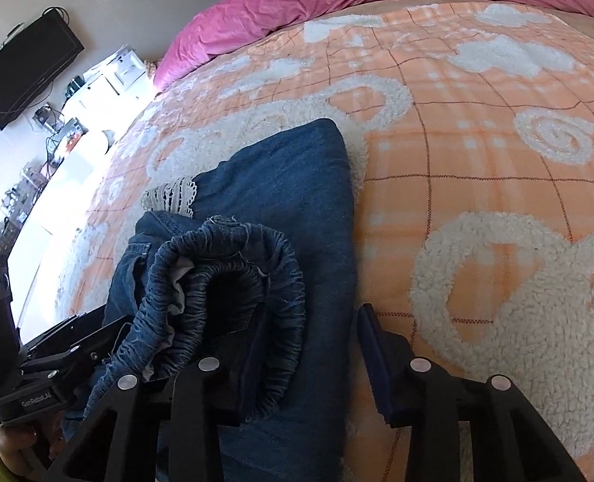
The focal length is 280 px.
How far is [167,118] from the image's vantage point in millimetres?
492

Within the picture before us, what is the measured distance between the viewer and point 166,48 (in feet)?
5.579

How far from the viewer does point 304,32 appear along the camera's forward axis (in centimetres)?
39.4

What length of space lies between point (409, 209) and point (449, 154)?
4.9cm

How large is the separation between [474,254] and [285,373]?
9.5 centimetres

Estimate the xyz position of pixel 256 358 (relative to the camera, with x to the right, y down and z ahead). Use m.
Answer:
(-0.014, 0.040, 0.088)

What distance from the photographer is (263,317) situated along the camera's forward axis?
10.4 centimetres

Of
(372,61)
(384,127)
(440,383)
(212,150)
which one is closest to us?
(440,383)

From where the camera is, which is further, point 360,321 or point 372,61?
point 372,61

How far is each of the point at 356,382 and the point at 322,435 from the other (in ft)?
0.086

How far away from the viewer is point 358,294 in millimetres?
123

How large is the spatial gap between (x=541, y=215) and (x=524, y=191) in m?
0.018

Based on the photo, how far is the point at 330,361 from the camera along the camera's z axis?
100mm

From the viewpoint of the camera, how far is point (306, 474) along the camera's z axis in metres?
0.078

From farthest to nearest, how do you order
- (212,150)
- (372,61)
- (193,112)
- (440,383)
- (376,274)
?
1. (193,112)
2. (212,150)
3. (372,61)
4. (376,274)
5. (440,383)

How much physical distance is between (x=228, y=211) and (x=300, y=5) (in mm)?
724

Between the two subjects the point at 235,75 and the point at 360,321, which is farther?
the point at 235,75

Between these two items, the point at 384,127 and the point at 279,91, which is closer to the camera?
the point at 384,127

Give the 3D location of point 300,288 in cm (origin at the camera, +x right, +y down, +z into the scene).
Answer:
(0.1, 1.9, 11.3)

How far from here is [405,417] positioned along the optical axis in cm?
5.8

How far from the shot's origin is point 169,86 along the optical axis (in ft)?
2.632

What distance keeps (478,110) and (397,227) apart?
0.390 ft

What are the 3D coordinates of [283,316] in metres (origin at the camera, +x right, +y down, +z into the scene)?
(-0.005, 0.030, 0.110)
